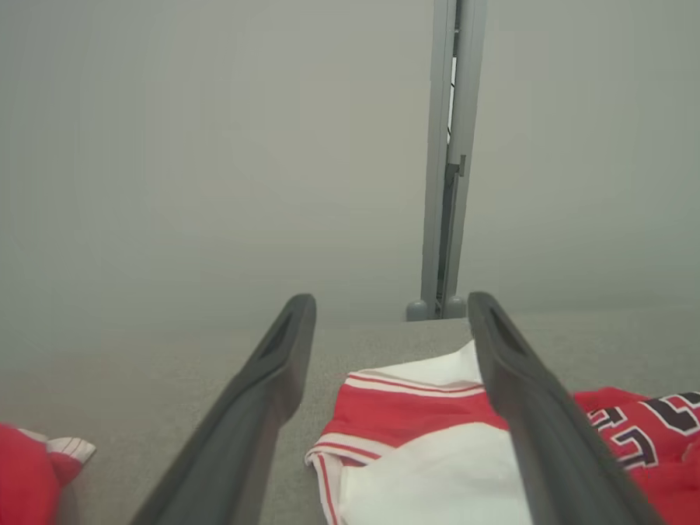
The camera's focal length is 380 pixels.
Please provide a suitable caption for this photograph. A two-fingered gripper is positioned above sports-style clothing on a plain surface.
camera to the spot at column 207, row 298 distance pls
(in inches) 27.7
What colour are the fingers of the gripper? Dark grey
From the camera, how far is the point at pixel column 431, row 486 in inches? 8.0
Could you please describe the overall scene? Two gripper fingers extend from the bottom of the view towards red and white fabric items lying on a grey surface. Another piece of red fabric is partly visible at the lower left. Behind the surface stand pale, plain panels with a vertical metal frame between them.
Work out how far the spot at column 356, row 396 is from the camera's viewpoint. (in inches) 11.3
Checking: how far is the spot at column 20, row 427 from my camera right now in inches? 12.2
